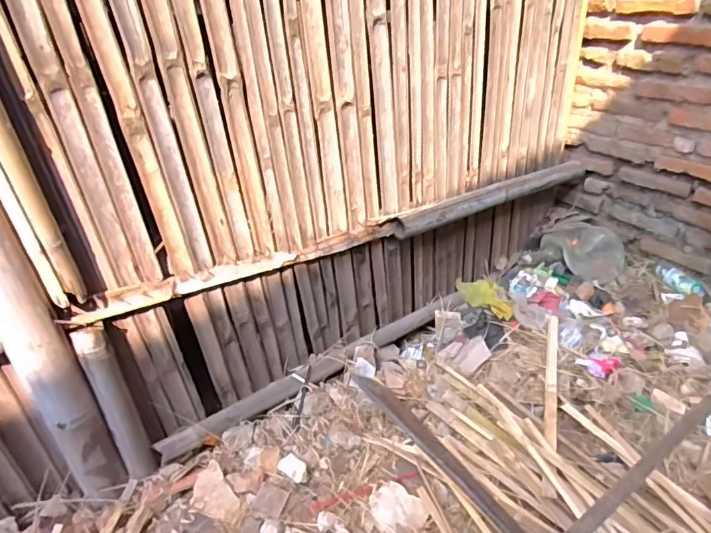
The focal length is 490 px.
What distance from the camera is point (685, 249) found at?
1.323 m

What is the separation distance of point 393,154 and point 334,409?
0.582m

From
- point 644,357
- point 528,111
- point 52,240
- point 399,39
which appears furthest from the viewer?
point 528,111

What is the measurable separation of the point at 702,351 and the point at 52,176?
1386mm

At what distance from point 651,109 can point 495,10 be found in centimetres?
56.0

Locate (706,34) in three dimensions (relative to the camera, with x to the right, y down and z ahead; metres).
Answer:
(0.880, -0.582, 1.143)

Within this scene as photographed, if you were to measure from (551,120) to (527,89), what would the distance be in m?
0.163

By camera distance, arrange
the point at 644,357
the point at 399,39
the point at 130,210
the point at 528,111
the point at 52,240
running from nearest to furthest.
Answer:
the point at 52,240, the point at 130,210, the point at 399,39, the point at 644,357, the point at 528,111

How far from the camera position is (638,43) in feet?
4.220

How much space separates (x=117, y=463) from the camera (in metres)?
0.927

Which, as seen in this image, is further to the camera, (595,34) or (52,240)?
(595,34)

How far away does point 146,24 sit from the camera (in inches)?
30.39

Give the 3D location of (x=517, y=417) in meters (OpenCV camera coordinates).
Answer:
(0.320, 0.297, 0.932)

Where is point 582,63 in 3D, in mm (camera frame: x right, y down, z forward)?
(695, -618, 1427)

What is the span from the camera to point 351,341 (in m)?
1.186

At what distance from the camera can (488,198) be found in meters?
1.269

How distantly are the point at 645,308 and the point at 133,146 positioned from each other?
1257 mm

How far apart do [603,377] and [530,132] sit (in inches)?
27.76

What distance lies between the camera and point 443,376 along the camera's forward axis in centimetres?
113.0

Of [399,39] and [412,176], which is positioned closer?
[399,39]

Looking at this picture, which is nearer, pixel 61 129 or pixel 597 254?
pixel 61 129

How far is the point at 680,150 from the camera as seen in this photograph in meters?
1.268

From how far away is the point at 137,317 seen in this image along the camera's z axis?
2.936 feet
